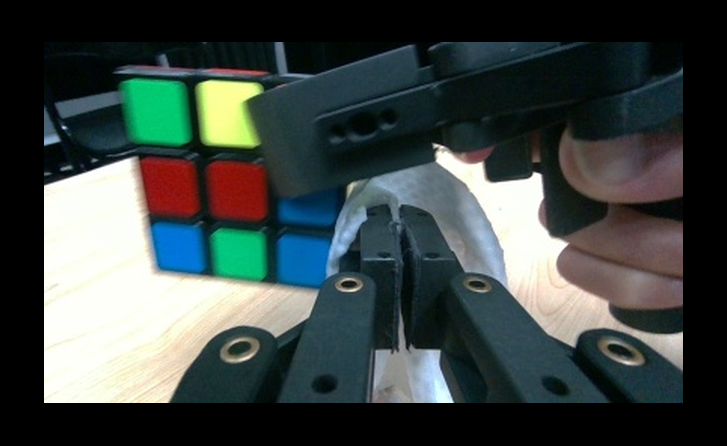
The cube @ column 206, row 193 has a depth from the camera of 8 centimeters.
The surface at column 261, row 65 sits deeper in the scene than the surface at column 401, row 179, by 194 centimeters.
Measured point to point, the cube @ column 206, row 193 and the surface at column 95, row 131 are 116 centimeters apart.
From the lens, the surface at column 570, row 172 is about 6 centimeters away.
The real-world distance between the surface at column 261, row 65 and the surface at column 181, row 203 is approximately 228 centimeters.
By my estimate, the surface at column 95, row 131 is 94 centimeters from the camera.
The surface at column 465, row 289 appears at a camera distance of 7 centimeters.
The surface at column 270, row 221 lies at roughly 8 centimeters from the camera.
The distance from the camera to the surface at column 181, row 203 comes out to 8 centimeters.
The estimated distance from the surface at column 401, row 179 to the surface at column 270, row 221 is 5 centimeters.
